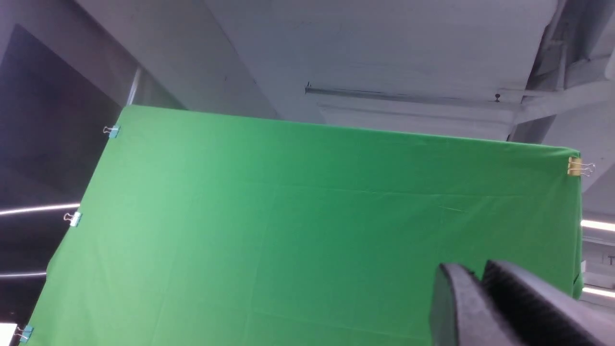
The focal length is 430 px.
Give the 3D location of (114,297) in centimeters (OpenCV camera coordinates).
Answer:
(-40.0, 23.1, 86.7)

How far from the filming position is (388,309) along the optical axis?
0.721 meters

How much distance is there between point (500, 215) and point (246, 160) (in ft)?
1.617

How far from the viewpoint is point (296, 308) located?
75.8cm

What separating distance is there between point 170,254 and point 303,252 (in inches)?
10.92

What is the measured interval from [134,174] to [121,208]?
0.080 m

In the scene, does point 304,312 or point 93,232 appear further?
point 93,232

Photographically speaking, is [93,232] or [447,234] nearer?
[447,234]

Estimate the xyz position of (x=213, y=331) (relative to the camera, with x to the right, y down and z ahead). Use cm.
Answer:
(-18.5, 27.1, 78.5)

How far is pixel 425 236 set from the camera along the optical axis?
0.750m

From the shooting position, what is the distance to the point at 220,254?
0.834 metres

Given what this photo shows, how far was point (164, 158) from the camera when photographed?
3.134 feet

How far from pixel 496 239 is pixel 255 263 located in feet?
1.387

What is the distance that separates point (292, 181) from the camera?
852mm

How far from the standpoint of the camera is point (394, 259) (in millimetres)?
749

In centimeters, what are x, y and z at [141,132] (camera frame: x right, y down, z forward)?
(-39.9, -11.0, 100.0)

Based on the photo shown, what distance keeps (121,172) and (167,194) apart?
0.459 feet

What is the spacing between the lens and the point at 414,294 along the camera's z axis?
72.1 centimetres

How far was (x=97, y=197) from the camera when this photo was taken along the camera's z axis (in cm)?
96.7

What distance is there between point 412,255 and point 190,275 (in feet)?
1.380
